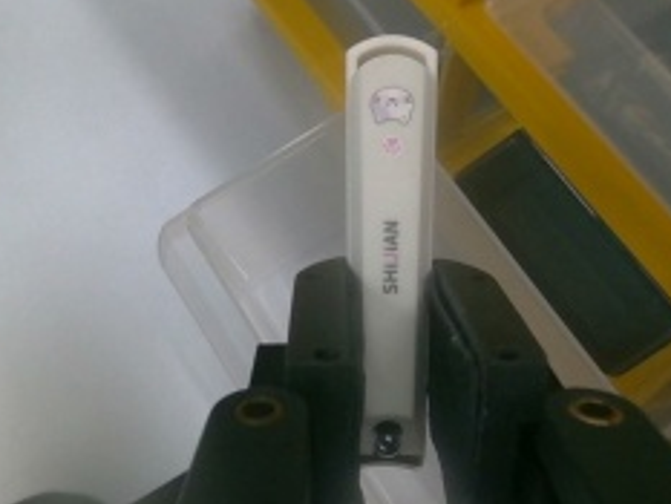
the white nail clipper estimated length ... 59 mm
